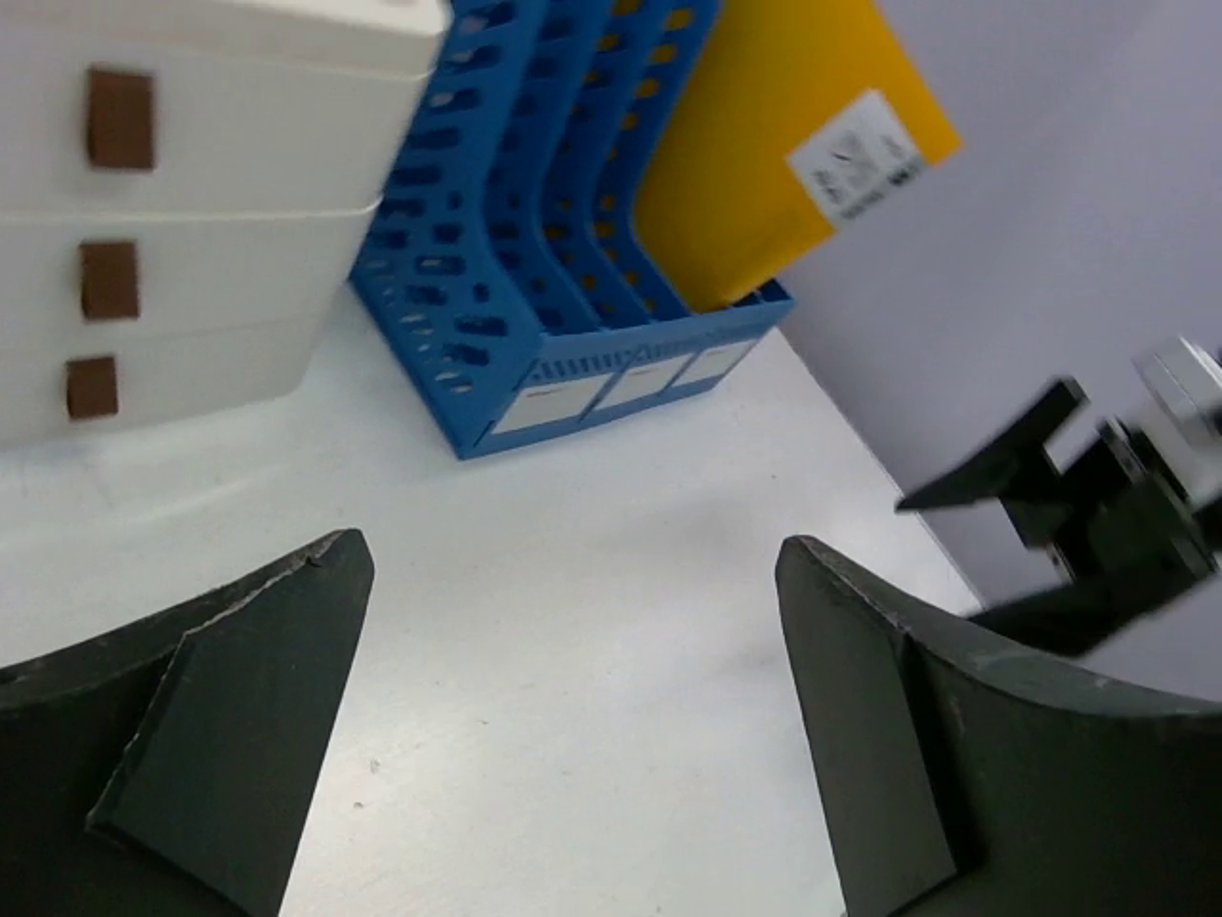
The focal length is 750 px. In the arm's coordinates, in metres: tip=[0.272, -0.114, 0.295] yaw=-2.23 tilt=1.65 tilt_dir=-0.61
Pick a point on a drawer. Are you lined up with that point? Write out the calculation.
Drawer: at (73, 276)
Going straight down, the gripper lands at: (273, 896)
Offset right in the image ≈ -0.163 m
Offset up in the image ≈ 0.172 m
Image right, in the arm's axes = (cos(yaw), sin(yaw)) = (cos(-2.23), sin(-2.23)) = (-0.612, -0.790)
Image up, in the arm's axes = (-sin(yaw), cos(yaw)) = (0.790, -0.612)
Move = offset right × image right + offset up × image up = -0.163 × (-0.612, -0.790) + 0.172 × (0.790, -0.612) = (0.236, 0.024) m
Goal = tip + move = (0.272, -0.114) + (0.236, 0.024) = (0.508, -0.090) m
Distance to move = √(0.236² + 0.024²) = 0.237 m
Lined up (within 0.02 m)? 0.237 ≥ 0.02, so no
